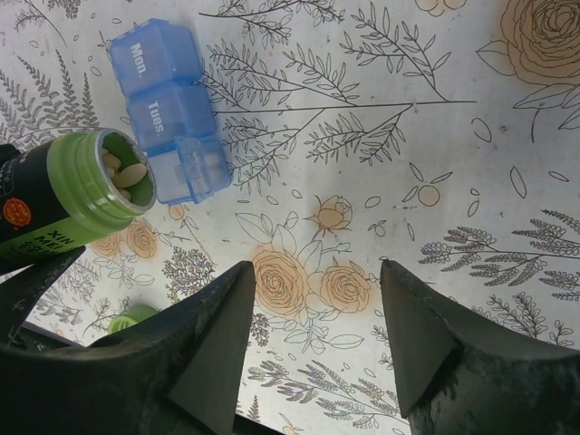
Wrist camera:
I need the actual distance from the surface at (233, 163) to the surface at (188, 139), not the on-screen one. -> 2.8cm
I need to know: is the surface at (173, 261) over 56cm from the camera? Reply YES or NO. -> NO
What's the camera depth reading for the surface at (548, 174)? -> 13.9cm
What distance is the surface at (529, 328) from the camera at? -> 15.7cm
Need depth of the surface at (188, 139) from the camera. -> 19.4cm
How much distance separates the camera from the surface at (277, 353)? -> 23.4cm
